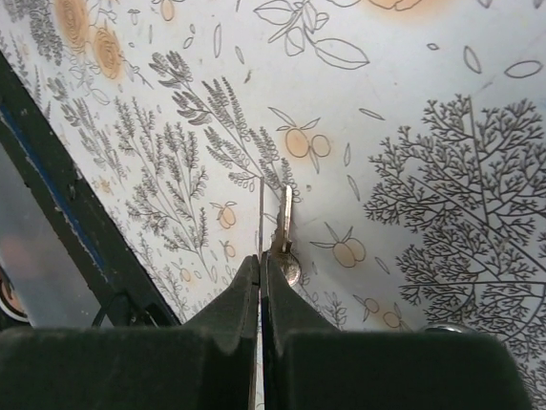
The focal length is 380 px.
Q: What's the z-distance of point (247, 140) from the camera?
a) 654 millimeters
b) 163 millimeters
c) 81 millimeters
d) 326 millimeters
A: b
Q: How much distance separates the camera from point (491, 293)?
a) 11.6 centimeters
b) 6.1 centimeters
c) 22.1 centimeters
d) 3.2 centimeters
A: a
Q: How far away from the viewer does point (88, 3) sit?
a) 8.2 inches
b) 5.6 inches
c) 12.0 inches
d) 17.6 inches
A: a
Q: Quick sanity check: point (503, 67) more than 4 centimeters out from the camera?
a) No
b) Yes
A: b
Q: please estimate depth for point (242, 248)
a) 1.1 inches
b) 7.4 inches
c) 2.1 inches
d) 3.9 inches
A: b
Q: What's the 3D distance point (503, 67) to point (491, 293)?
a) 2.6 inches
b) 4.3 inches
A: a
